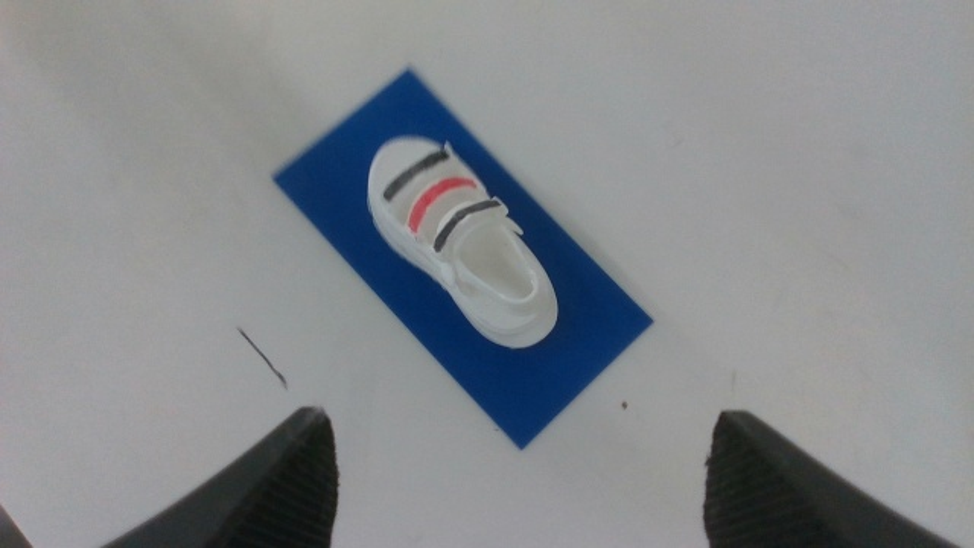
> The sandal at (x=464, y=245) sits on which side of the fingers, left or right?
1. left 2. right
1
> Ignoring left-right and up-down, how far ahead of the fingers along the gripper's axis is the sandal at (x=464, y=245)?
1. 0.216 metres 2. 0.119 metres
1
